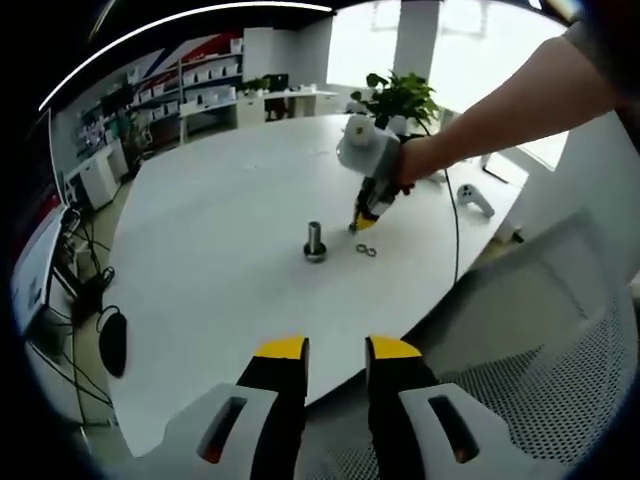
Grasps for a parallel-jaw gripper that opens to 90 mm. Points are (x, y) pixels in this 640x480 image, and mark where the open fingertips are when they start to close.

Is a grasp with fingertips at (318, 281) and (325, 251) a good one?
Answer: No

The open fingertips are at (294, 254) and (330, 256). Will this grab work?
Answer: No

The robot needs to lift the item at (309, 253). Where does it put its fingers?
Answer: [[298, 239], [331, 241]]

